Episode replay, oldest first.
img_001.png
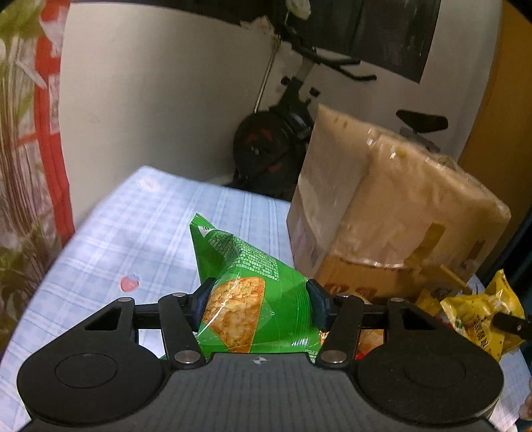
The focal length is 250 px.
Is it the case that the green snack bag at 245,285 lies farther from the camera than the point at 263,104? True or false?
false
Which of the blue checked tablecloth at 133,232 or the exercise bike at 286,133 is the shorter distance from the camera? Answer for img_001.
blue checked tablecloth
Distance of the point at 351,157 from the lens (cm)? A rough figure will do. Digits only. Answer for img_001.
23
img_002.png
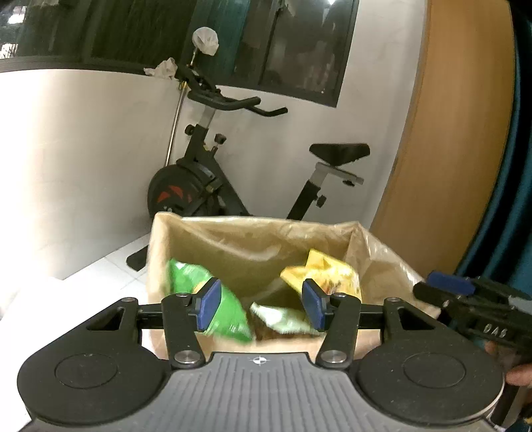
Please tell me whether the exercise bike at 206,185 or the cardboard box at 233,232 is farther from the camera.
exercise bike
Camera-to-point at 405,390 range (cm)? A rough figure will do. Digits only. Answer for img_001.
4
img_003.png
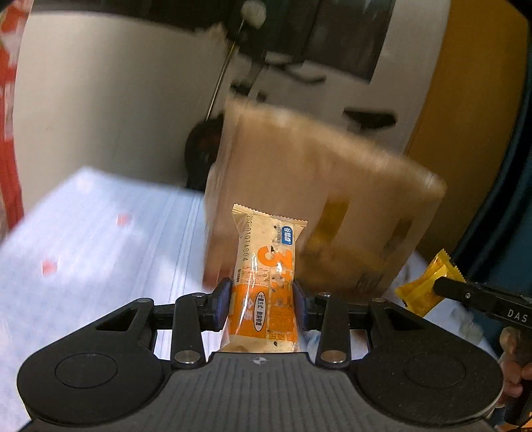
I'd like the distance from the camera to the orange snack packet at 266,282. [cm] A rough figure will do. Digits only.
14
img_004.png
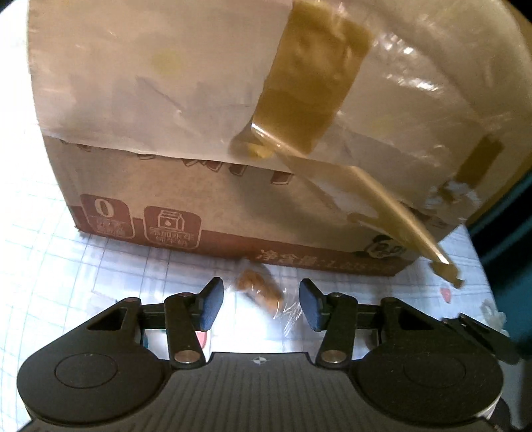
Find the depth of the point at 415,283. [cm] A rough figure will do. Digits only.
23
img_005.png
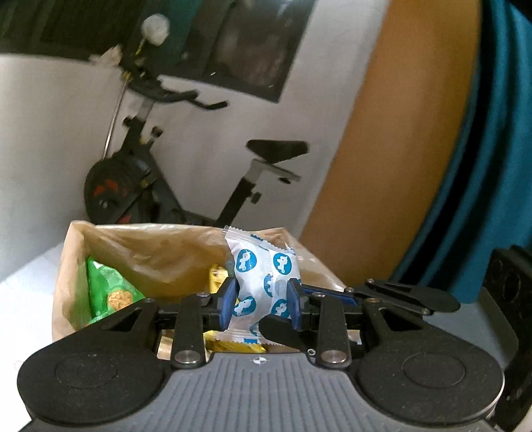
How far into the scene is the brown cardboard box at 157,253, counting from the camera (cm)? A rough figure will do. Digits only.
28
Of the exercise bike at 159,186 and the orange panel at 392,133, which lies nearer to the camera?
orange panel
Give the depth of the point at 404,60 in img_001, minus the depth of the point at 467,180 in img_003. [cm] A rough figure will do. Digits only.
42
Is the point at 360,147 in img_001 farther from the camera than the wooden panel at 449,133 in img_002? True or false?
false
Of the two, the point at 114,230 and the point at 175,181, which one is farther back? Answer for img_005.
point at 175,181
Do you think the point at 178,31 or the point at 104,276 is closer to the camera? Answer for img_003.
point at 104,276
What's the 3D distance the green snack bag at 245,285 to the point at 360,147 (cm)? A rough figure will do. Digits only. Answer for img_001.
17
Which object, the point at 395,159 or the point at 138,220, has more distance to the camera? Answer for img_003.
point at 138,220
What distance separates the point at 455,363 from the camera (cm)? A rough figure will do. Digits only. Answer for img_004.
5
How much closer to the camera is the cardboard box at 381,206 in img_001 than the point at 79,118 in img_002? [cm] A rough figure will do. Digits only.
56
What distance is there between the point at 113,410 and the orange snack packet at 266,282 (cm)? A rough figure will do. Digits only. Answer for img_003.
11
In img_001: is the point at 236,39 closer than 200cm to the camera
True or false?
true
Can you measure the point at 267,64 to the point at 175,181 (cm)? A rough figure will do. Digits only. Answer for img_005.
81
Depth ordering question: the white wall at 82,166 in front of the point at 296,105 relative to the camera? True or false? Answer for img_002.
true
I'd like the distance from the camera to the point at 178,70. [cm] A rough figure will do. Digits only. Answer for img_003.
114
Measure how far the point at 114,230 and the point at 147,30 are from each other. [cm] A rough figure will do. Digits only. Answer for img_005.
150
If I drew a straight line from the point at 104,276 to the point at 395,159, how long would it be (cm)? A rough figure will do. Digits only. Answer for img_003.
38
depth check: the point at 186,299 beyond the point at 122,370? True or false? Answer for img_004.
true
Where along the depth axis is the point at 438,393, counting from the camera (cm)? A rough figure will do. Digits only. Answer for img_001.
4
